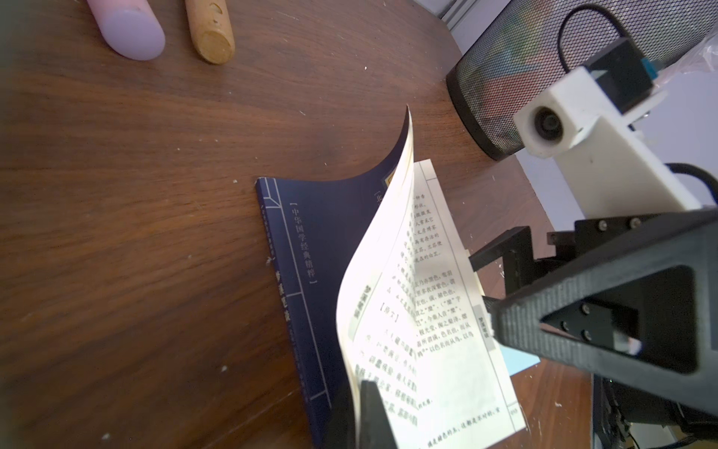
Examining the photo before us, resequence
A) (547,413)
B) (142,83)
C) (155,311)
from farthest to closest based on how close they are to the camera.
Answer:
(547,413) > (142,83) > (155,311)

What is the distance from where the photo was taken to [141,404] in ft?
0.304

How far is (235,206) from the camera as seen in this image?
5.45 inches

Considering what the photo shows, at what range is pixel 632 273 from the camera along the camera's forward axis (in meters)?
0.096

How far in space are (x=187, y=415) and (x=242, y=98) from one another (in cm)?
16.6

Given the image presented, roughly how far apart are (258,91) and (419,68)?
0.986 ft

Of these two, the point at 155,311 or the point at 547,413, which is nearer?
the point at 155,311

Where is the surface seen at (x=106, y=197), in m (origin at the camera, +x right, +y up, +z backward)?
(-0.108, 0.017, -0.107)

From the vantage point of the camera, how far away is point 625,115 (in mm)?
131

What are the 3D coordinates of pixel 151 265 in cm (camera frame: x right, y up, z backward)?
(-8.9, -1.0, -10.8)

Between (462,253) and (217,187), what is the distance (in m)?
0.180

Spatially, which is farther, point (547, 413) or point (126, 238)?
point (547, 413)

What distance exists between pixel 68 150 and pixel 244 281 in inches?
3.40

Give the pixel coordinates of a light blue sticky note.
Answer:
(519, 360)

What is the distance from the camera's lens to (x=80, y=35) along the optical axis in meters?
0.121

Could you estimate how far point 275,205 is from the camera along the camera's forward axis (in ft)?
0.495

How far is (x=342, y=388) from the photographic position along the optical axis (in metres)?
0.088

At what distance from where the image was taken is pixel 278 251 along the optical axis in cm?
14.3
